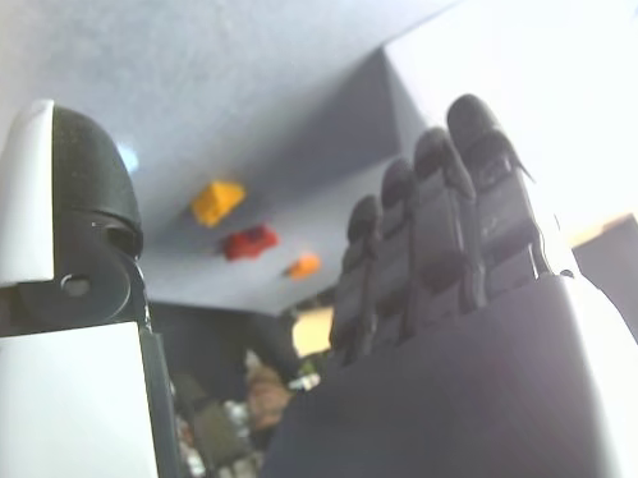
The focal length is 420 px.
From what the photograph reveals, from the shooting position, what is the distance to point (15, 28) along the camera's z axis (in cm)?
19.4

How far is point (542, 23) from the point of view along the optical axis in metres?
0.259

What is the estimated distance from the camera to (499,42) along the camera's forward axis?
0.264m

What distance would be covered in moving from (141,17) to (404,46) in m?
0.155

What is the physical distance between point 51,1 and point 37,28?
0.015m

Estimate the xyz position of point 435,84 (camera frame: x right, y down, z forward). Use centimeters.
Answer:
(7.4, -9.8, 26.9)

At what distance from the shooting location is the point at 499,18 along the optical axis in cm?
26.7

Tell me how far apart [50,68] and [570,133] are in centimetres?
27.5

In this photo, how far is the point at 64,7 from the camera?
193 millimetres

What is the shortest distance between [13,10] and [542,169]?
10.34 inches

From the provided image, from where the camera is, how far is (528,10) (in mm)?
263

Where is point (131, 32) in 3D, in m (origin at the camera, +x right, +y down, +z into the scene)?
(-0.087, -0.097, 0.216)

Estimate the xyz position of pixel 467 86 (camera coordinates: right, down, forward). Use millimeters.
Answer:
(93, -96, 264)

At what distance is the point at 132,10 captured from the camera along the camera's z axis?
20.6 centimetres

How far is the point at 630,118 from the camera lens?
0.235m

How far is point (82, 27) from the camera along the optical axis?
0.670 feet
